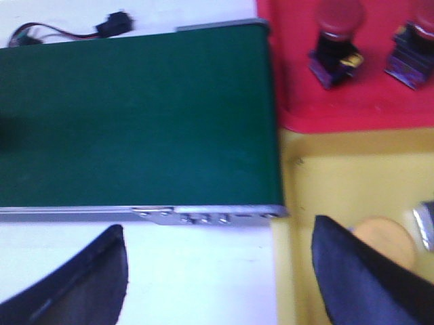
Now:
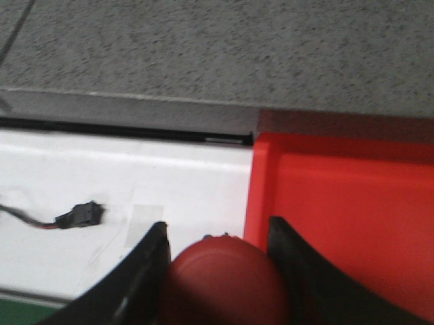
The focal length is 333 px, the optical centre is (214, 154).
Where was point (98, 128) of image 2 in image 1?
out of view
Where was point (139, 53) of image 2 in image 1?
out of view
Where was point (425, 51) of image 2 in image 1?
out of view
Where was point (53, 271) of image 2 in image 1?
hidden
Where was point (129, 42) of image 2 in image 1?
out of view
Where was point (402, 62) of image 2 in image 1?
out of view
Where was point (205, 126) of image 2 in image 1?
out of view
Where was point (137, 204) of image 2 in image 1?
[161, 11]
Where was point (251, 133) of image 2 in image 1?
out of view
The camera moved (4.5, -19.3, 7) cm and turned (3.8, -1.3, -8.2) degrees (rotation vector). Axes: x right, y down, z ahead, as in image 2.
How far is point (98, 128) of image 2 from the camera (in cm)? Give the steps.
In image 1: out of view, so can't triangulate
Depth by eye ~ 36.3 cm
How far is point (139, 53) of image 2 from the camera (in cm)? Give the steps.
In image 1: out of view, so can't triangulate
Depth by eye ~ 28.4 cm
